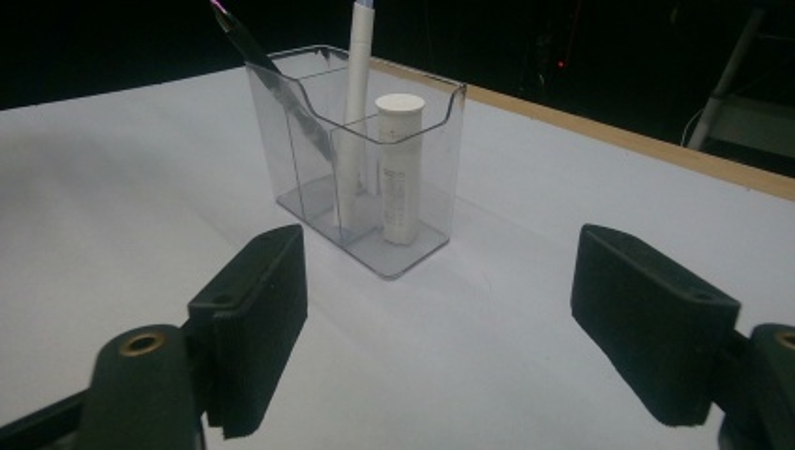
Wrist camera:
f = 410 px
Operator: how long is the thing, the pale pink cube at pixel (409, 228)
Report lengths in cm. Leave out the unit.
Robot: not found
Operator: Point to a white tube, then give the depth in cm.
Robot: (398, 169), 19.9 centimetres
